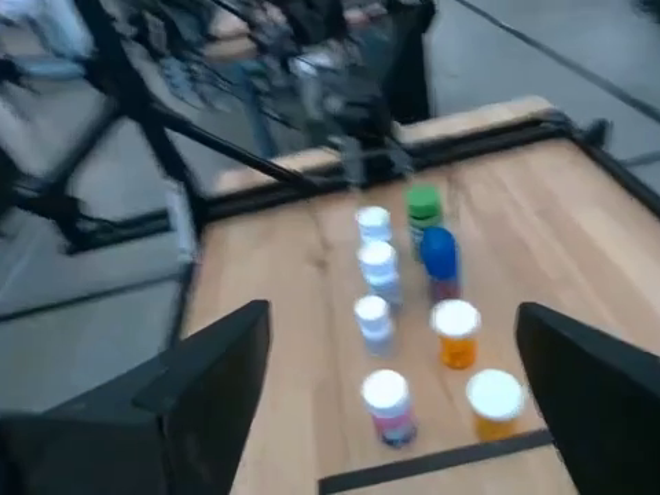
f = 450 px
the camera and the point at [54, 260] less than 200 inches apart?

Yes

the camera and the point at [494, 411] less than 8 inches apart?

No

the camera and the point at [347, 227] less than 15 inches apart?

No

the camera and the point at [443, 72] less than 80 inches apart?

No

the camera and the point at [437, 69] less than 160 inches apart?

Yes

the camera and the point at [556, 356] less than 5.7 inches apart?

Yes

